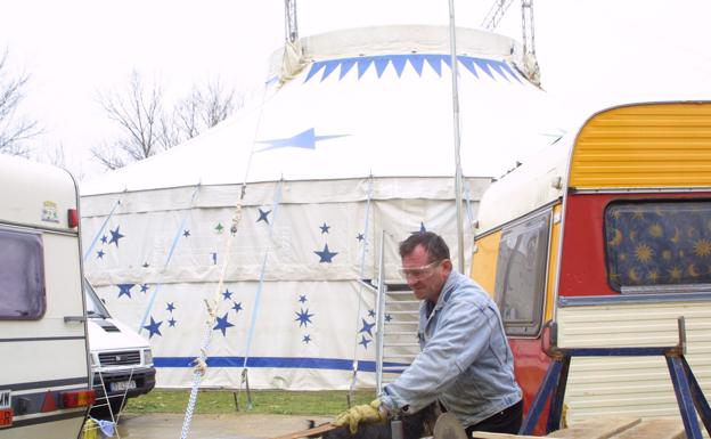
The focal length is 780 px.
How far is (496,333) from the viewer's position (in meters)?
3.38

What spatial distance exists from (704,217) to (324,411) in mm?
6119

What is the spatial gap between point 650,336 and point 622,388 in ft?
1.12

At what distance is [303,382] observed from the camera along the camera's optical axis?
1162cm

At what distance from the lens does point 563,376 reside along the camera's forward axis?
3.64 m

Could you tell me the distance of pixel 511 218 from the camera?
6.01 meters

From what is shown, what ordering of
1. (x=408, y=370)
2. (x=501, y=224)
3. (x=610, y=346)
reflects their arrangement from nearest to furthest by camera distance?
(x=408, y=370) < (x=610, y=346) < (x=501, y=224)

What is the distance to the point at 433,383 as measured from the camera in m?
3.12

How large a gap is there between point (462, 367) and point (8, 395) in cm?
324

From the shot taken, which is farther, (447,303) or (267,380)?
(267,380)

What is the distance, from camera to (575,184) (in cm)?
461

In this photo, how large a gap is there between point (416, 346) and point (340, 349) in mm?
1141

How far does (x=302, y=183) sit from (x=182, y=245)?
2.19m

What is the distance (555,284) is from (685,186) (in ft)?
3.36

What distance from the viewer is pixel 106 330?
9.16 metres

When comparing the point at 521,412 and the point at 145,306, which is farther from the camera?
the point at 145,306

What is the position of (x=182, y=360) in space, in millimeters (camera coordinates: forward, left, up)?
(12133, 2673, -2187)

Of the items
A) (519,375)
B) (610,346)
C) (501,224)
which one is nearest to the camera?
(610,346)

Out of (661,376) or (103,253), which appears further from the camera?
(103,253)

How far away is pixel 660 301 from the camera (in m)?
4.51

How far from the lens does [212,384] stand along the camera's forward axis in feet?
38.9

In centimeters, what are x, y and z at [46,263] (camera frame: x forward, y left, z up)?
(565, 223, -32)

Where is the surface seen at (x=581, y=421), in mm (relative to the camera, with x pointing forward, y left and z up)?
(4402, -1271, -1133)
